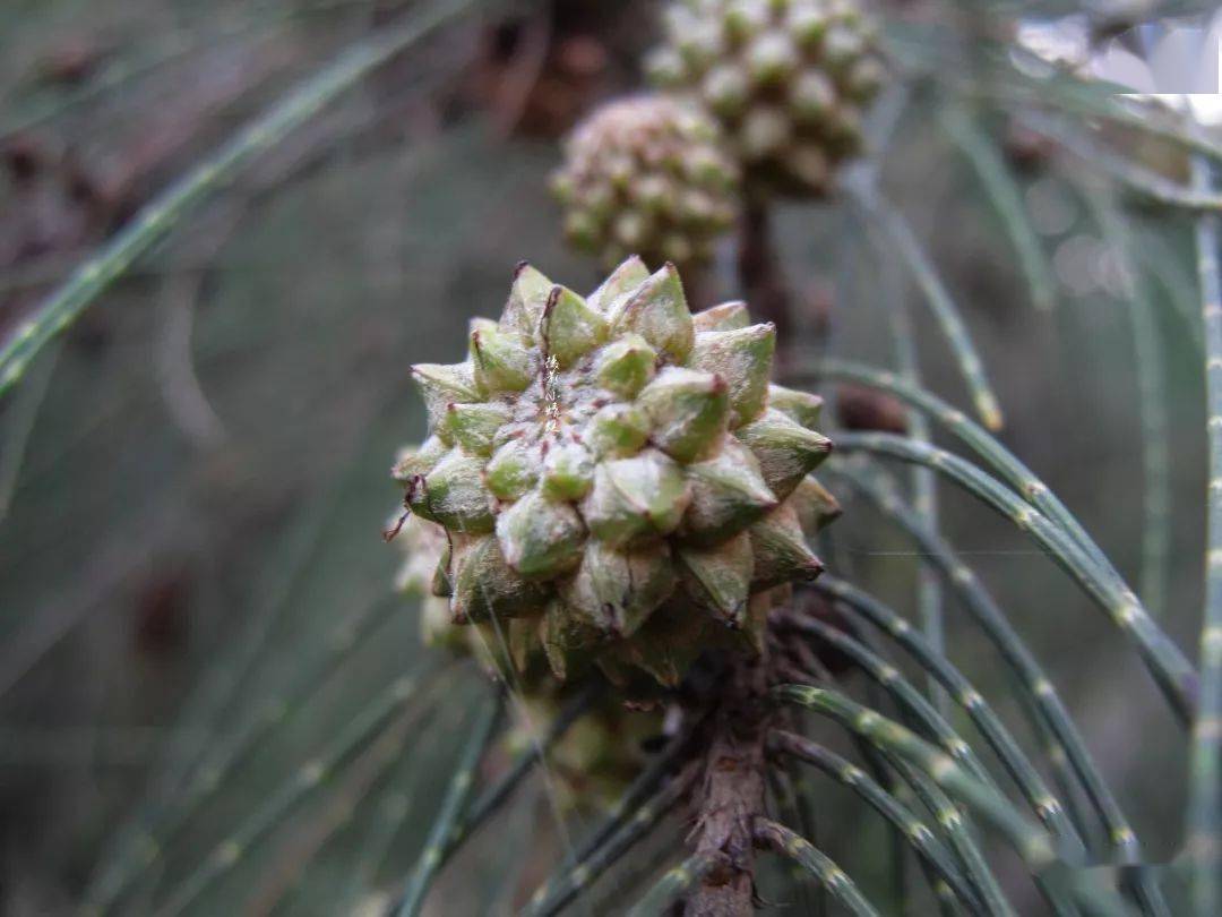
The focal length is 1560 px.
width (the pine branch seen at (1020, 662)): 0.001 m
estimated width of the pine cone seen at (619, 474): 0.017 m
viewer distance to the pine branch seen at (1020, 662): 0.060 m
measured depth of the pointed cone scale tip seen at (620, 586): 0.057 m
